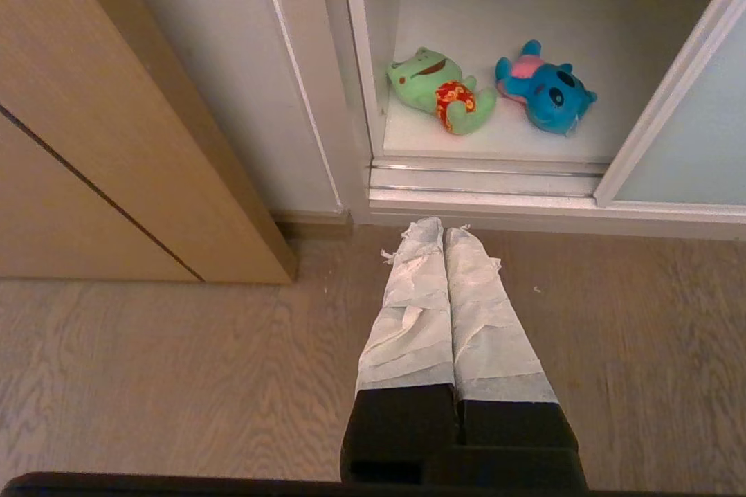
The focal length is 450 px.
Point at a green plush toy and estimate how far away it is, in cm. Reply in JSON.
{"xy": [431, 87], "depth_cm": 75.4}
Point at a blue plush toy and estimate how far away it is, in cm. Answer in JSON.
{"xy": [538, 84], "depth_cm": 73.2}
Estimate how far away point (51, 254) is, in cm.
69.6
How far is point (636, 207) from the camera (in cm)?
73.8
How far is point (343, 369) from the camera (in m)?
0.71
